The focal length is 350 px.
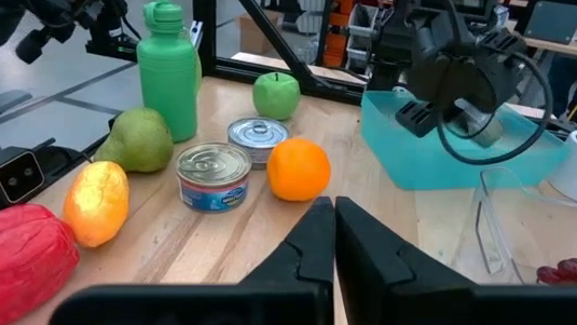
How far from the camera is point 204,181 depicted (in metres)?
0.372

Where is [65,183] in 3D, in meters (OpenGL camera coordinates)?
(-0.259, -0.024, -0.409)

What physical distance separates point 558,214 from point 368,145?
0.876 feet

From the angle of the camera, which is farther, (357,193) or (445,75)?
(357,193)

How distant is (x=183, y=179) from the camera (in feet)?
1.234

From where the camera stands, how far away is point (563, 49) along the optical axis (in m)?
1.736

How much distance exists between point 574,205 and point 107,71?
3.089 meters

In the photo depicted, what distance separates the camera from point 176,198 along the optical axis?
0.407 m

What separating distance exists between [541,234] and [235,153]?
1.250 ft

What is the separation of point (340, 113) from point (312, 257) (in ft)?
1.927

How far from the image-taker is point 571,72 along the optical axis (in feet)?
6.776

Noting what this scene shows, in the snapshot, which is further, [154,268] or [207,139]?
[207,139]

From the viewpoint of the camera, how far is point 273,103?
55.4cm

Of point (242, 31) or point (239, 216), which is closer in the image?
point (239, 216)

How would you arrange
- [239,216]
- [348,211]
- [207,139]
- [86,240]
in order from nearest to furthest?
[348,211] → [86,240] → [239,216] → [207,139]

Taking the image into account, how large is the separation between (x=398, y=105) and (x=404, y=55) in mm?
91

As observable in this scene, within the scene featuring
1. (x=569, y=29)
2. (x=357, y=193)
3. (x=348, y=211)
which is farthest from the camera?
(x=569, y=29)

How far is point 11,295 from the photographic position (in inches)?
10.00

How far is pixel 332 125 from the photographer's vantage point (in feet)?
1.960

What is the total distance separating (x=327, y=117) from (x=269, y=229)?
0.301m

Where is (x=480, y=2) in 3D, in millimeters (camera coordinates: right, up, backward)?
(196, 163, -344)

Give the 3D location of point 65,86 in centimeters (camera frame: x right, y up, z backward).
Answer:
(-160.1, 54.2, -250.7)

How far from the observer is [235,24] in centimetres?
367.5
